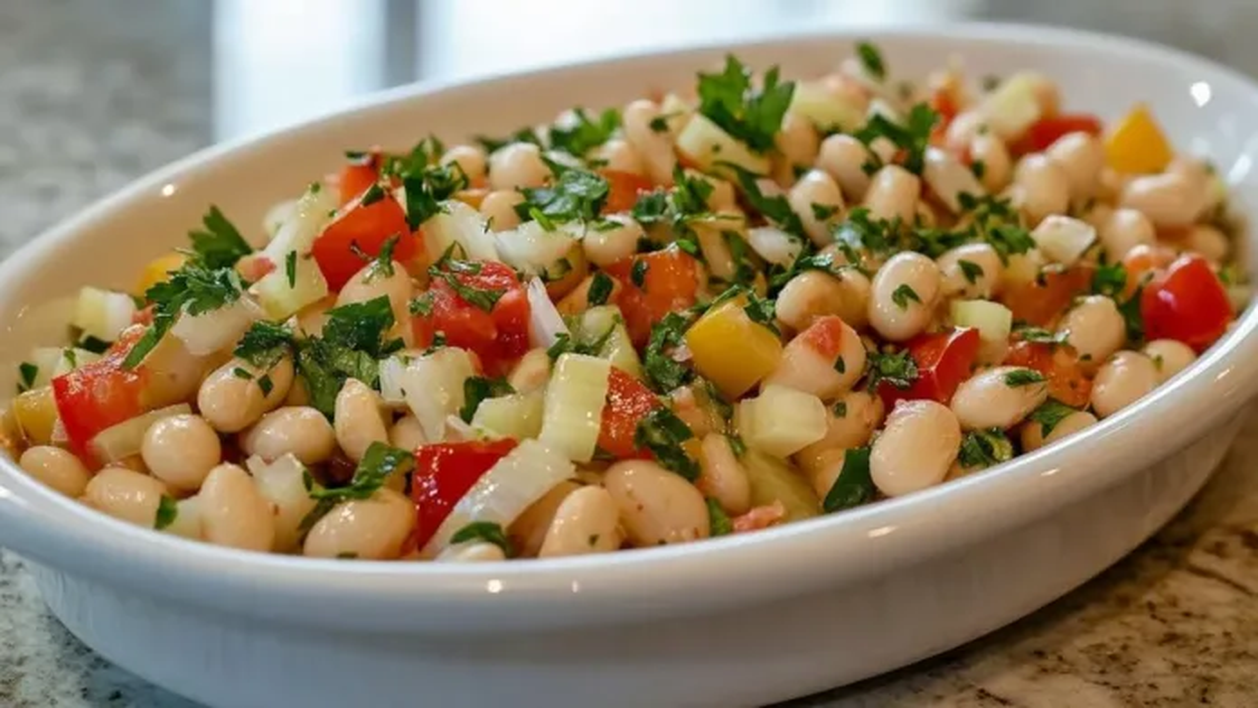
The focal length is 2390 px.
The diced yellow bell pepper at (732,347) width? 0.012m wide.
The length of the white bean at (364,528) is what? It measures roughly 0.014m.
Does the white bean at (364,528) measure less than 0.02m from side to side? Yes.
Please tell me how long the diced white onion at (505,492) is. It measures roughly 0.021m.
What's the real length of the chopped parsley at (360,481), longest dimension? It comes to about 0.017m.
